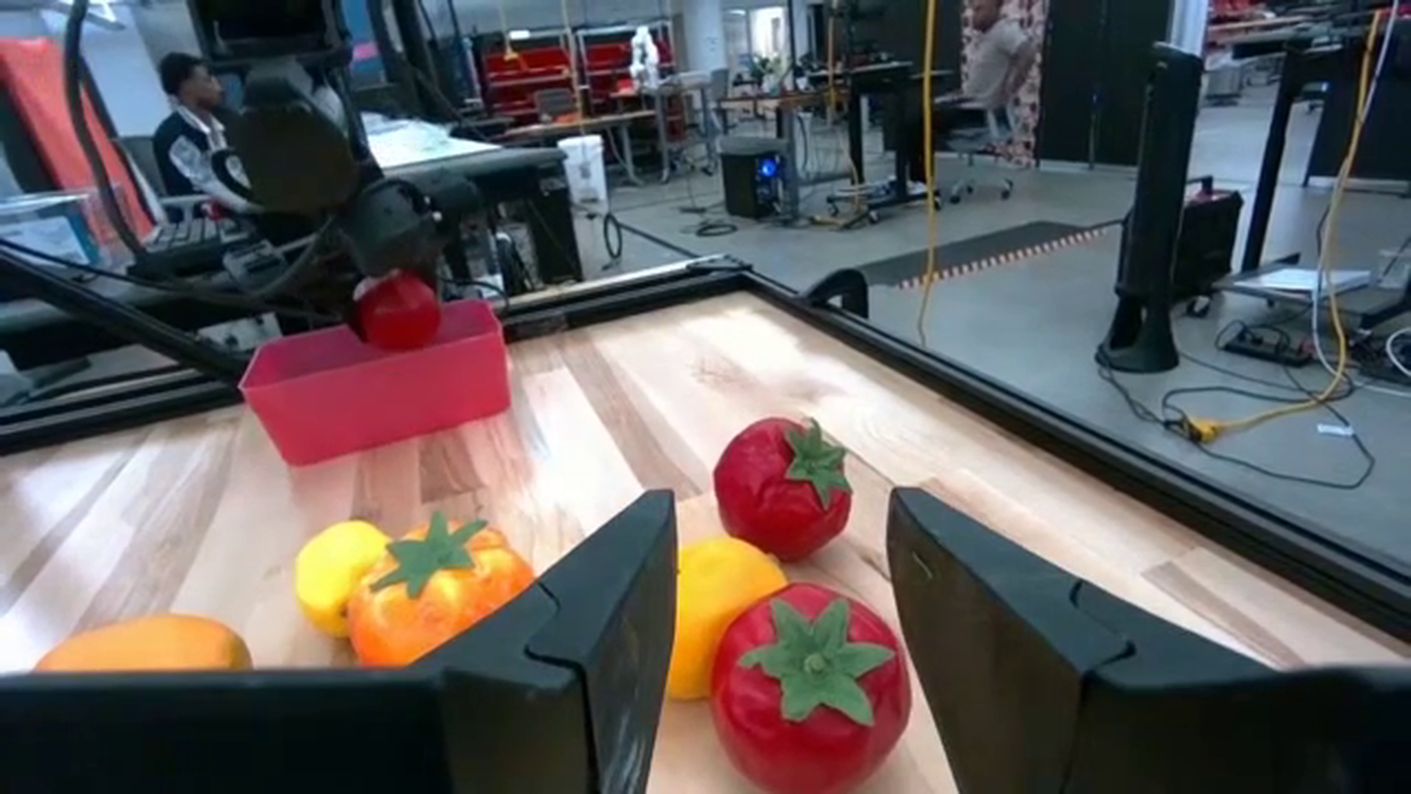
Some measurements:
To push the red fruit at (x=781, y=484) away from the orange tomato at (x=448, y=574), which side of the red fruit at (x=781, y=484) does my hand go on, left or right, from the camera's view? Left.
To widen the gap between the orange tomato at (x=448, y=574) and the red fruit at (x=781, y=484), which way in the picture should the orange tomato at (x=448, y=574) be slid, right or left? Left.
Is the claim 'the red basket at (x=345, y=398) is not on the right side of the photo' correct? Yes.
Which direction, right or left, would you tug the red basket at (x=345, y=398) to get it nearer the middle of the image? Right.
